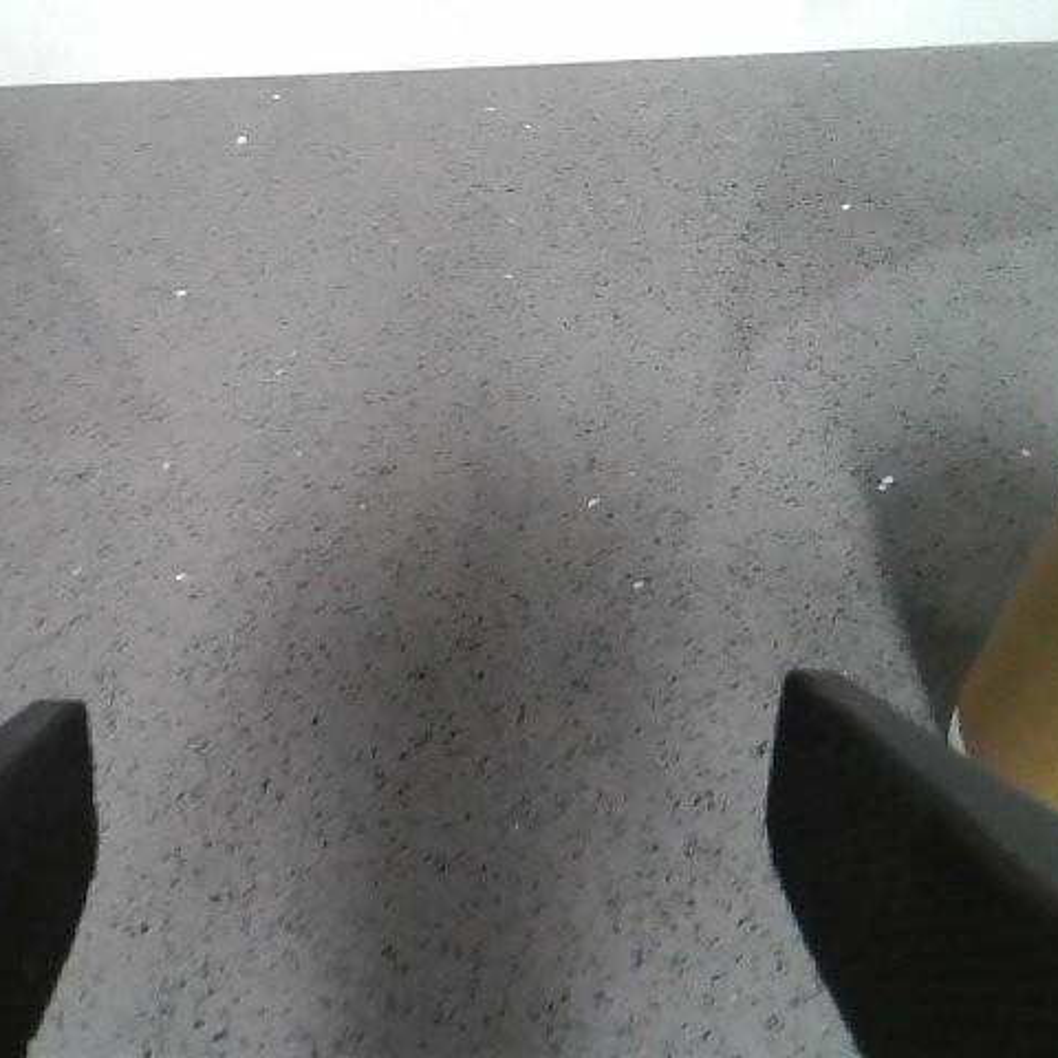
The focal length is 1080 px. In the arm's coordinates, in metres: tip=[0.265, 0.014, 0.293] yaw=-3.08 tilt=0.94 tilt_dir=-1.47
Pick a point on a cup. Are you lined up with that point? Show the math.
Cup: at (1056, 706)
Spot straight below the gripper: (451, 1005)
Offset right in the image ≈ 0.160 m
Offset up in the image ≈ 0.064 m
Image right, in the arm's axes = (cos(yaw), sin(yaw)) = (cos(-3.08), sin(-3.08)) = (-0.998, -0.062)
Image up, in the arm's axes = (-sin(yaw), cos(yaw)) = (0.062, -0.998)
Move = offset right × image right + offset up × image up = 0.160 × (-0.998, -0.062) + 0.064 × (0.062, -0.998) = (-0.156, -0.074) m
Goal = tip + move = (0.265, 0.014) + (-0.156, -0.074) = (0.109, -0.060) m
Distance to move = √((-0.156)² + (-0.074)²) = 0.173 m
Lined up (within 0.02 m)? 0.173 ≥ 0.02, so no
